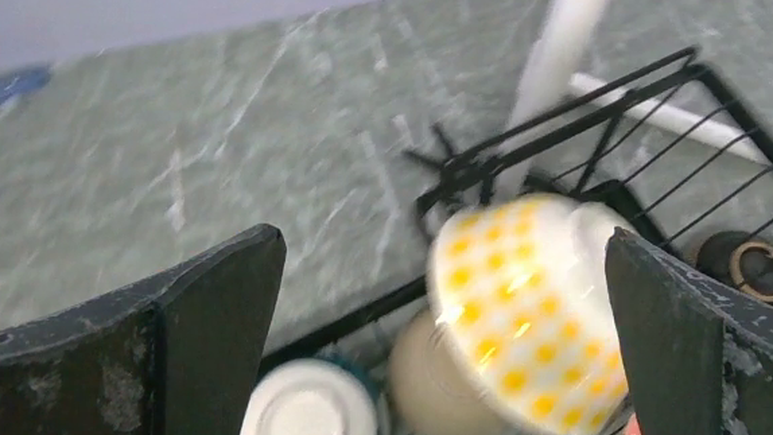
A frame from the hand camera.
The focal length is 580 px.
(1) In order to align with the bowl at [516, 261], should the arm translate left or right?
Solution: right
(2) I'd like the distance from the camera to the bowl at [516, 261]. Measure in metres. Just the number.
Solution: 0.241
